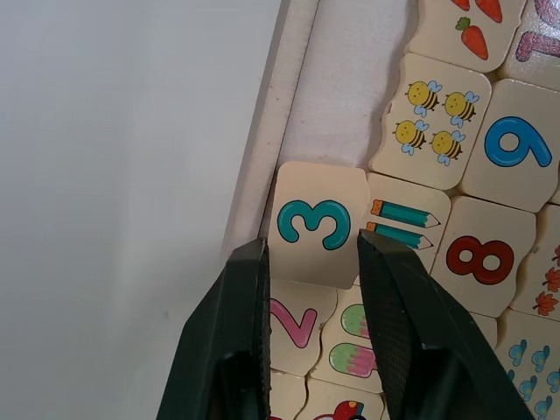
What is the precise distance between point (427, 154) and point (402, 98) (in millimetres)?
18

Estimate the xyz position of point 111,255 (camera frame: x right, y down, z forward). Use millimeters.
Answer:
(-59, 15, 119)

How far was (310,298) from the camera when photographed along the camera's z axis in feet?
0.370

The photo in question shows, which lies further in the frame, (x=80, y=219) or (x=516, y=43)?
(x=80, y=219)

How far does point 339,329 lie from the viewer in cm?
11.4

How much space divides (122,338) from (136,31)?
0.104 meters

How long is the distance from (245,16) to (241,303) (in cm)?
8.5

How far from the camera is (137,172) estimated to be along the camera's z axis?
11.3cm

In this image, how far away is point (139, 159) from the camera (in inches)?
4.43

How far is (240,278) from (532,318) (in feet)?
0.324

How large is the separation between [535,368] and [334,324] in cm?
6.9

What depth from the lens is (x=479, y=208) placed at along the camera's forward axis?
105mm

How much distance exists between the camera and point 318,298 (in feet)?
0.370

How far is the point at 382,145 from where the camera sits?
0.342ft

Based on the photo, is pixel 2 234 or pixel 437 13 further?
pixel 2 234

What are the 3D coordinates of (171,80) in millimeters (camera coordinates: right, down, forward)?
(-35, -41, 108)

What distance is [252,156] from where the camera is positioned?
4.33 inches

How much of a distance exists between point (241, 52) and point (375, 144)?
50 mm

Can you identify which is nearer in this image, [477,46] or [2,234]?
[477,46]

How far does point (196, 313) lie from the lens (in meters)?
0.072

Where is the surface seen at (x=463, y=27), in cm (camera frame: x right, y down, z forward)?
(5.2, -5.3, 9.7)
